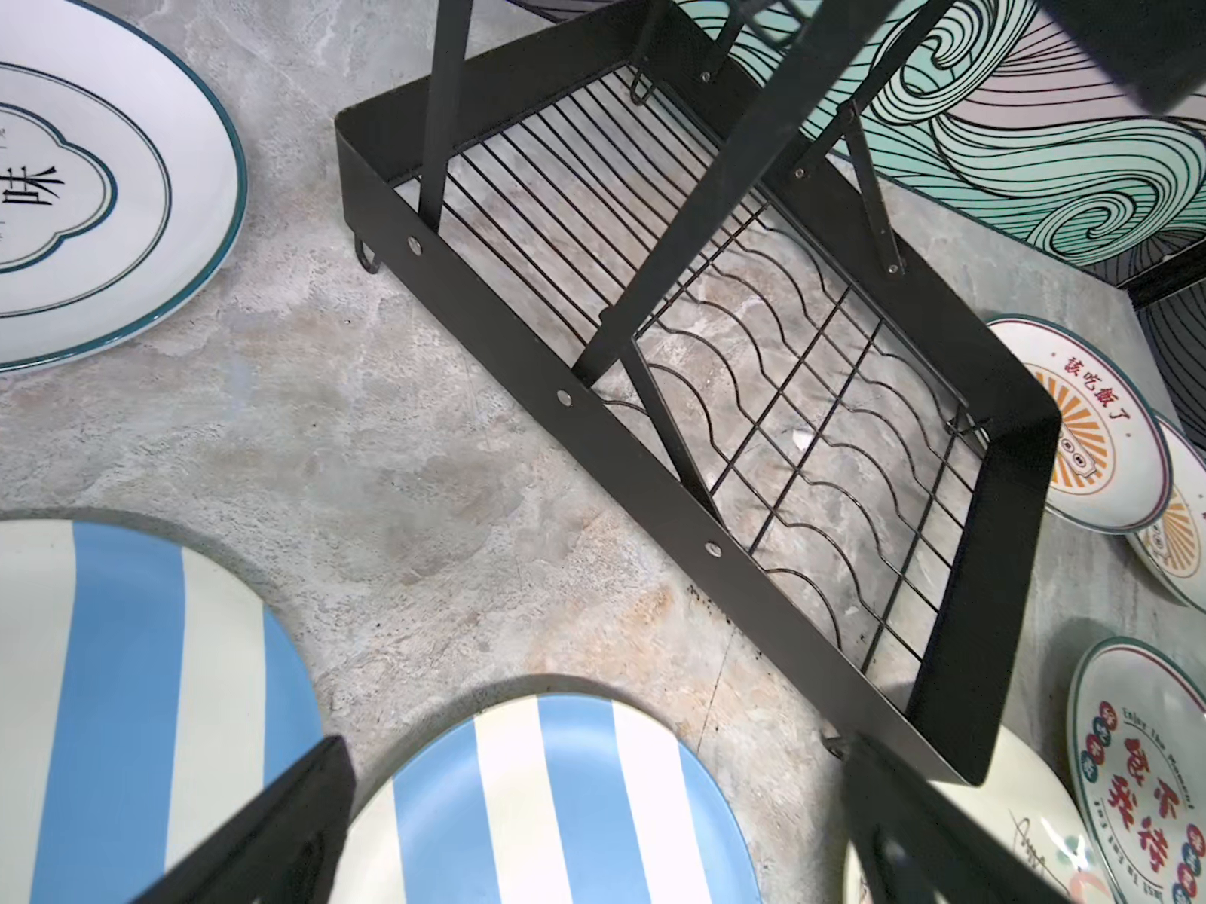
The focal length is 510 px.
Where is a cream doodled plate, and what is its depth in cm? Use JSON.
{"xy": [1112, 481], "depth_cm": 45.9}
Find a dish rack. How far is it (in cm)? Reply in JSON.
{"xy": [695, 303], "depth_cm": 35.4}
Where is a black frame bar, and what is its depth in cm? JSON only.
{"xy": [534, 70], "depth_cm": 33.4}
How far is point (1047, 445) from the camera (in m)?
0.37
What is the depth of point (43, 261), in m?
0.23
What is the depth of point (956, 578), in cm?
33.2
